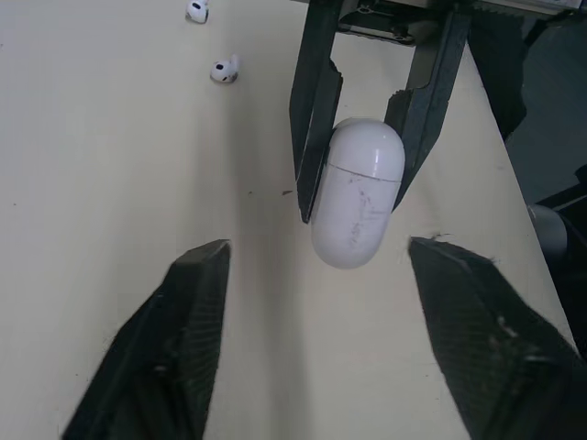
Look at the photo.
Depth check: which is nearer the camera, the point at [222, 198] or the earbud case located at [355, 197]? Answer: That would be the earbud case located at [355, 197].
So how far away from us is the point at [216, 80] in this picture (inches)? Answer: It's about 10.2 in away.
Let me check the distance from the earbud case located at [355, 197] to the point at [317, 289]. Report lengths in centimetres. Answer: The distance is about 11.6 cm.
